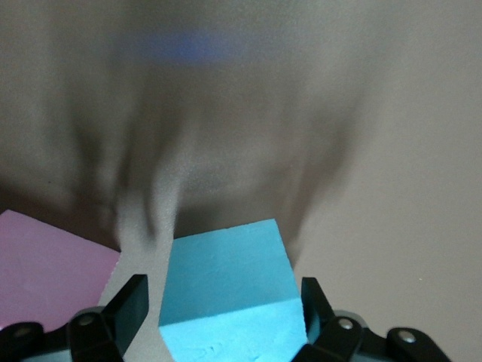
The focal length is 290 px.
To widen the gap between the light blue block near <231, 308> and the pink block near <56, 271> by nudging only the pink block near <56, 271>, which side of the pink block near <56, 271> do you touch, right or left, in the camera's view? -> right
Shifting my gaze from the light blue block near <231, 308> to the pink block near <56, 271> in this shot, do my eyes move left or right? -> left
